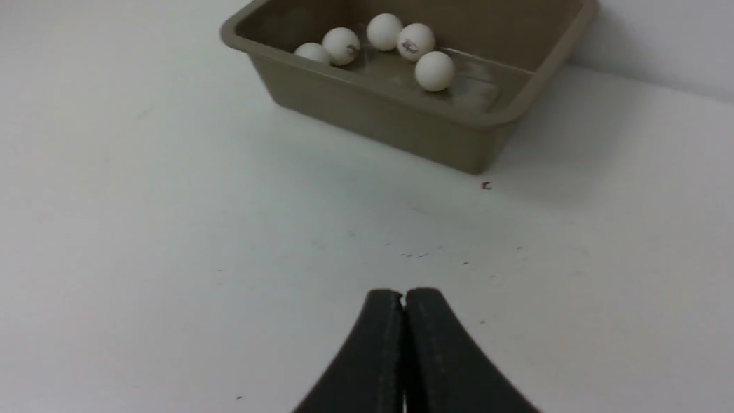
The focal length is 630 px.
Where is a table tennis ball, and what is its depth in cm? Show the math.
Pixel: (341, 43)
Edge pixels: (334, 29), (350, 62)
Size in the image = √((350 - 334)² + (62 - 29)²) = 37 px
Physical size ≈ 4.0 cm
Depth = focal length · physical size / size in the image = 630 · 4.0 / 37 = 68.1 cm
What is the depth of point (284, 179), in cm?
58.2
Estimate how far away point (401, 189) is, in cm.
56.5
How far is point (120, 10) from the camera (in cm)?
82.0
